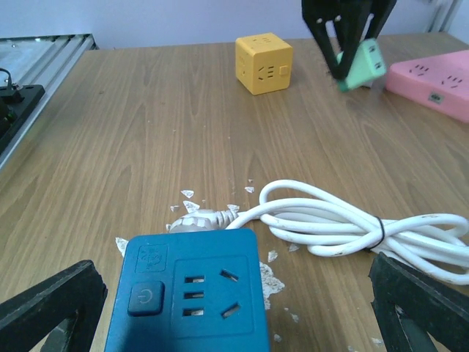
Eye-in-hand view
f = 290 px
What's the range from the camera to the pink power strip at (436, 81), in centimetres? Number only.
35.7
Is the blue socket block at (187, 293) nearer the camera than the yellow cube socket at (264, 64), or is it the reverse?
blue socket block
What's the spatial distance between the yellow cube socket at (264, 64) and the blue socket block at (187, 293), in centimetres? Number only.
32.6
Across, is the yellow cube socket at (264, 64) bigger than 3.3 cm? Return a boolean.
True
